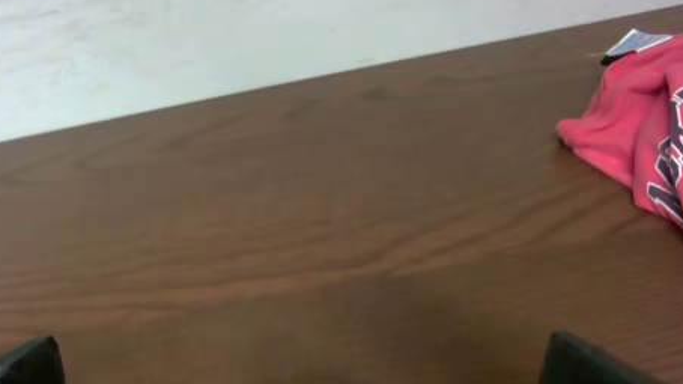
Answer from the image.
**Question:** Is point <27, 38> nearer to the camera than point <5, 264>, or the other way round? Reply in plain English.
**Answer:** It looks like point <5, 264> is nearer.

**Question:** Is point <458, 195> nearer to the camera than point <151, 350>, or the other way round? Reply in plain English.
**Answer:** It looks like point <151, 350> is nearer.

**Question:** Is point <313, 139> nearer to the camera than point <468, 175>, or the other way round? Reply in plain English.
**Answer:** It looks like point <468, 175> is nearer.

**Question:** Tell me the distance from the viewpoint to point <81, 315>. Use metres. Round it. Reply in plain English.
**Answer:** It's roughly 0.33 m from the lens.

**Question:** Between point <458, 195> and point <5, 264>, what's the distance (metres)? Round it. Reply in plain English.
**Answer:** My estimate is 0.38 m.

